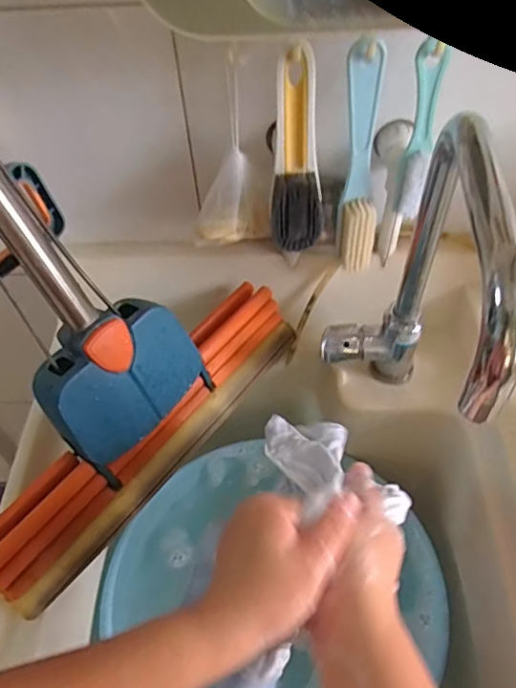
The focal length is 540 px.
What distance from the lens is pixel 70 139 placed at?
565 millimetres

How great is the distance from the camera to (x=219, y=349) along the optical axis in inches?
21.93

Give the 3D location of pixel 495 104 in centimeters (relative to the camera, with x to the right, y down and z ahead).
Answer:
(26.0, -26.2, 59.0)

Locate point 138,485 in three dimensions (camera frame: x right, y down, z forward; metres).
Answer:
(-0.114, 0.135, 0.512)

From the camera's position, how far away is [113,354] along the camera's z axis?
45.5cm

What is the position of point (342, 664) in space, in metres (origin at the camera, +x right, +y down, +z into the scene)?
(0.046, 0.176, 0.296)

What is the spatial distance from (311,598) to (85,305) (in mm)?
286

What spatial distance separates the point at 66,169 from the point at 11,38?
129 mm

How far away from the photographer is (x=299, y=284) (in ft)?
2.034

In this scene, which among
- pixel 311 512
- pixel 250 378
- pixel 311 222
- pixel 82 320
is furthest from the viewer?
pixel 250 378

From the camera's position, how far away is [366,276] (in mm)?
616

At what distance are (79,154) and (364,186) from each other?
30.4 centimetres

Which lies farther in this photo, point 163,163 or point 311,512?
point 163,163

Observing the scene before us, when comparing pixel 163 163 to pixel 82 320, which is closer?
pixel 82 320

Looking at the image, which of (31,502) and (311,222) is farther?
(311,222)

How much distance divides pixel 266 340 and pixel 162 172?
226 millimetres

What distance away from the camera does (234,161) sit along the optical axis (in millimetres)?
496

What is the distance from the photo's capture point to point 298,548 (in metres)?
0.308

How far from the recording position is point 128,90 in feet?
1.871

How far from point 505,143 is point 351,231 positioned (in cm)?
22.1

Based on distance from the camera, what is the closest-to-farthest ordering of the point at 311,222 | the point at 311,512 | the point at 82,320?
the point at 311,512 → the point at 82,320 → the point at 311,222

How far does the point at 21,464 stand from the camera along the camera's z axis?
55.9cm
